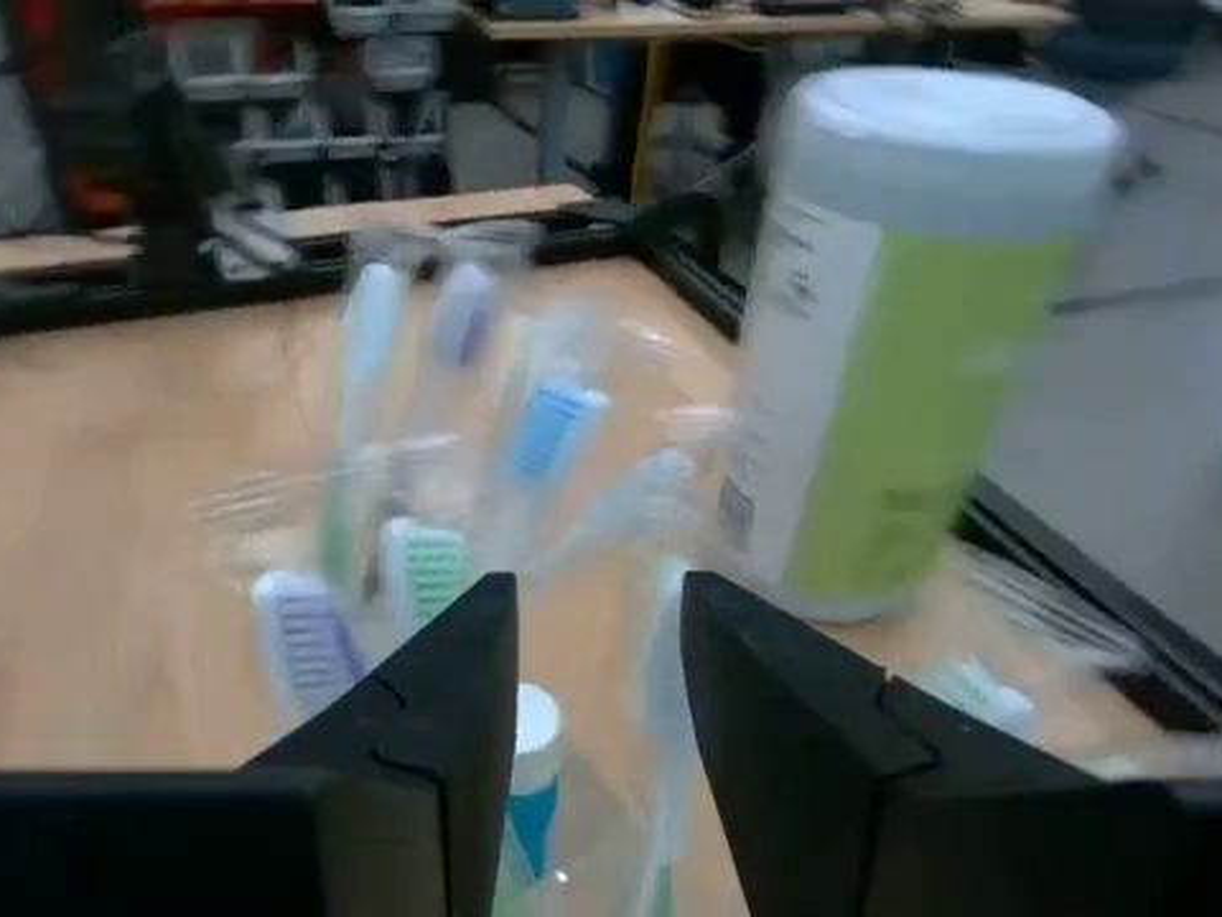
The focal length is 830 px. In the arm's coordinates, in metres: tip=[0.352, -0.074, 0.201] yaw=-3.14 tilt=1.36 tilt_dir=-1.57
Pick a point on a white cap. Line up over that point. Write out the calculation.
White cap: pixel (540, 755)
Spot straight below the gripper: below the image
Gap right in the image ~ -0.006 m
Gap up in the image ~ 0.054 m
Image right, in the arm's axes = (cos(yaw), sin(yaw)) = (cos(-3.14), sin(-3.14)) = (-1.000, -0.002)
Image up, in the arm's axes = (-sin(yaw), cos(yaw)) = (0.002, -1.000)
Move = gap right * image right + gap up * image up = -0.006 * (-1.000, -0.002) + 0.054 * (0.002, -1.000) = (0.006, -0.054) m
Target = tip + move = (0.352, -0.074) + (0.006, -0.054) = (0.358, -0.128) m
Length of the move = sqrt(0.006**2 + (-0.054)**2) = 0.054 m
Lined up to begin with (within 0.02 m)? 0.054 >= 0.02, so no
